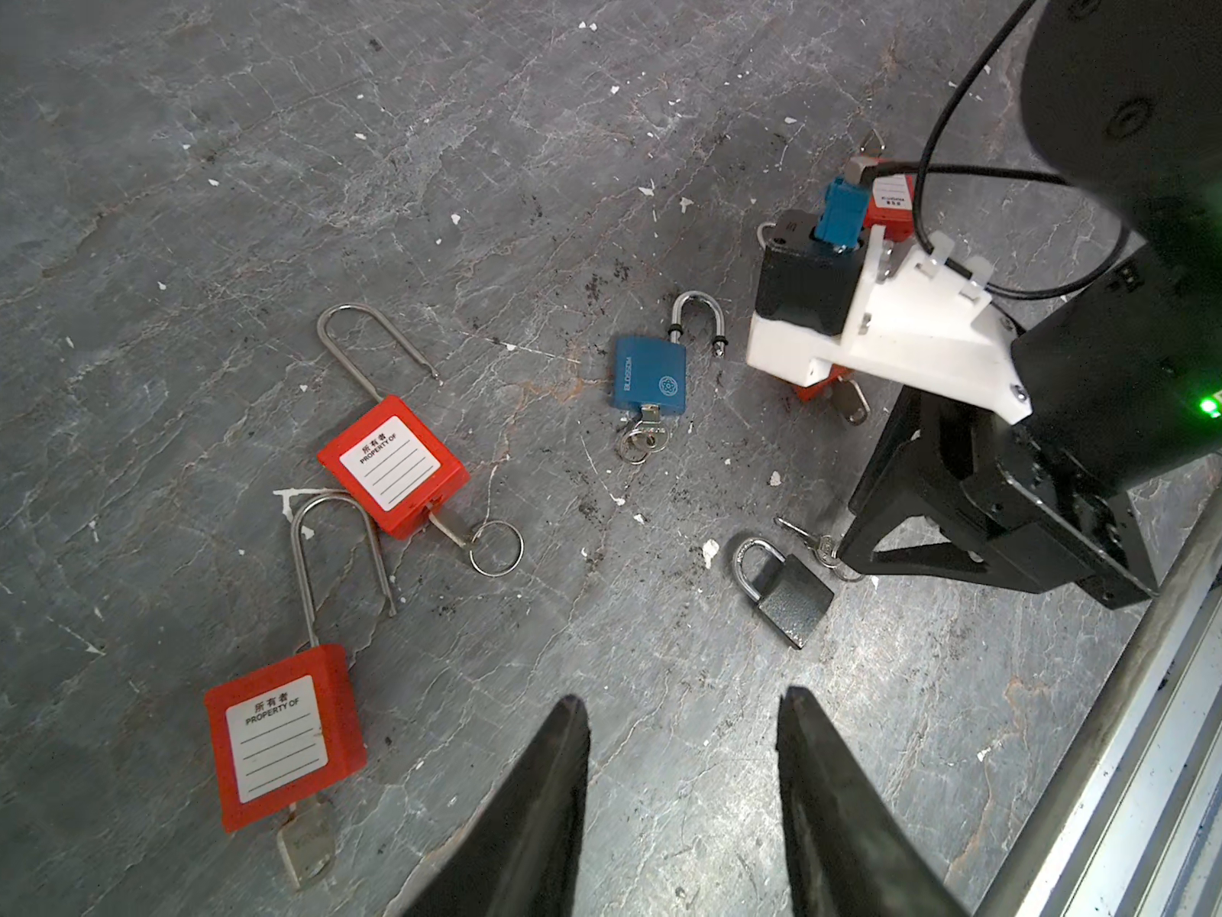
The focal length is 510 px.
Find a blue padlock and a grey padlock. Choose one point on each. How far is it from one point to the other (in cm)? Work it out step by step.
Blue padlock: pixel (648, 358), depth ~ 26.4 cm
Grey padlock: pixel (795, 600), depth ~ 24.4 cm
Gap across the image ~ 13.1 cm
Depth gap = 26.4 - 24.4 = 2.0 cm
Distance = sqrt(gap across the image**2 + depth gap**2) = sqrt(13.1**2 + 2.0**2) = 13.3 cm
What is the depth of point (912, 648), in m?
0.262
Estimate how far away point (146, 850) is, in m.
0.181
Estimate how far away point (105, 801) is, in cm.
18.3
